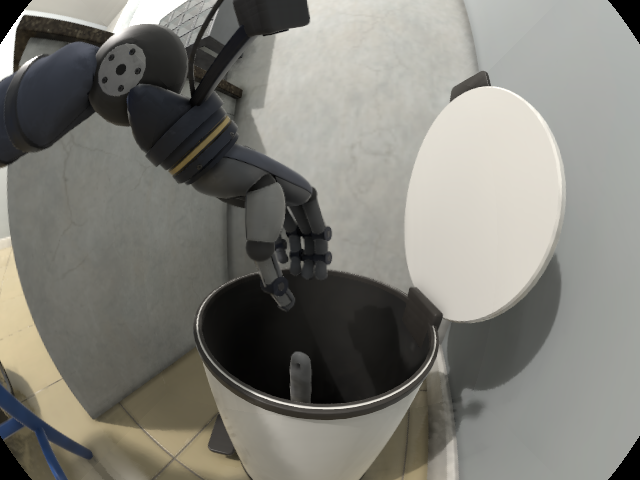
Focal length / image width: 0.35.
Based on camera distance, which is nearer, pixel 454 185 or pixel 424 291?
pixel 454 185

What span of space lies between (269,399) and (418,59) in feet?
2.173

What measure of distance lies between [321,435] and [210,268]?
58.5 cm

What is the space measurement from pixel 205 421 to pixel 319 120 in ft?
2.430

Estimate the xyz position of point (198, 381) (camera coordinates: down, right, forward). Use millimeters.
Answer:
(354, -304, 431)

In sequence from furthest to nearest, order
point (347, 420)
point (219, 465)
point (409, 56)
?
point (409, 56) > point (219, 465) > point (347, 420)

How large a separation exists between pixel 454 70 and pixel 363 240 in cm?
49.3

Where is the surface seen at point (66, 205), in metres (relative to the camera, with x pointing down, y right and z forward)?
(-0.057, -0.420, 0.199)

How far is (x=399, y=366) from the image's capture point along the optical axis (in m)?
0.258

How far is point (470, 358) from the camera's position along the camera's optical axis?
31.6 cm

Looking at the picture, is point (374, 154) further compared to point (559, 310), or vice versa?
point (374, 154)

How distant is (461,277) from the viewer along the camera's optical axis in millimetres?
180

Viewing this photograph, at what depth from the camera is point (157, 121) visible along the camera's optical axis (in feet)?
0.293

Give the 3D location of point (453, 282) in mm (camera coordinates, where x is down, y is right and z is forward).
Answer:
(41, 130, 190)

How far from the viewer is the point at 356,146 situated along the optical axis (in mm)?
489

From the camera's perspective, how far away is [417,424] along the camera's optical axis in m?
0.356

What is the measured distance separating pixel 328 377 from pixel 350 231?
32.9cm

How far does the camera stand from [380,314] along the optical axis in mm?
306

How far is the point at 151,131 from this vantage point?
92mm

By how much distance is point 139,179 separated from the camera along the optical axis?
34.3 centimetres

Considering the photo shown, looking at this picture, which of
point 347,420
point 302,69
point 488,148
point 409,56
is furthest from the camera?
point 302,69

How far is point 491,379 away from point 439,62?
2.158 ft

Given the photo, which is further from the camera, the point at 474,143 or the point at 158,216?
the point at 158,216
